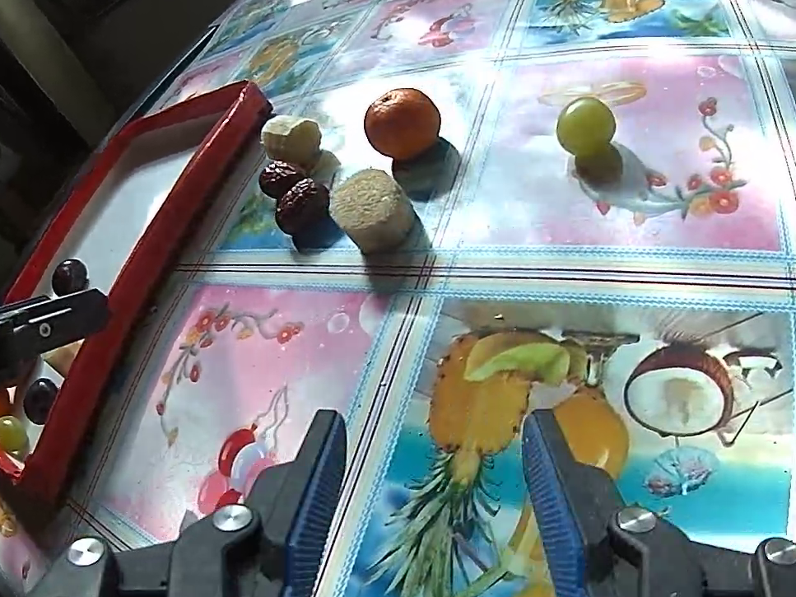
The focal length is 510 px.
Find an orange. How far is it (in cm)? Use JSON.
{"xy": [402, 124], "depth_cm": 22.0}
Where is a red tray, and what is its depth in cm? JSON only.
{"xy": [238, 109], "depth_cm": 29.5}
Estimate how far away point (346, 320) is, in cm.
19.8
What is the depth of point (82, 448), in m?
0.216
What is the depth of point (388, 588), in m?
0.132
